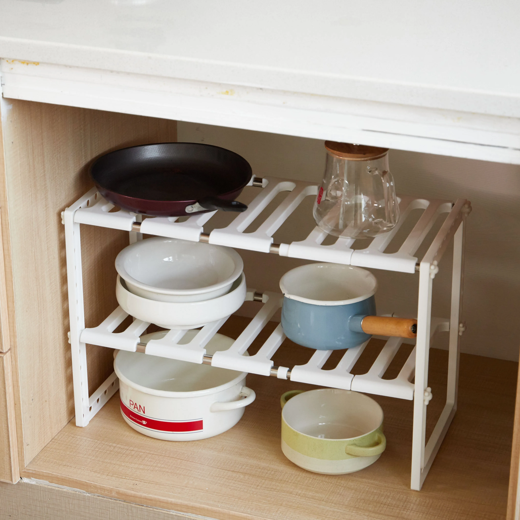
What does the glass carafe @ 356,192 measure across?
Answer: 0.4 ft
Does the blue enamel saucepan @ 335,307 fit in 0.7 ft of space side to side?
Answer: yes
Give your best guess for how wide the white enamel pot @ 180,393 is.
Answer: 0.7 ft
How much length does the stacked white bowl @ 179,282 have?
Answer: 0.7 ft
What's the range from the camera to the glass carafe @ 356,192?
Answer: 5.6 ft
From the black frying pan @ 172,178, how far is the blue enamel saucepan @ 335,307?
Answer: 1.2 ft
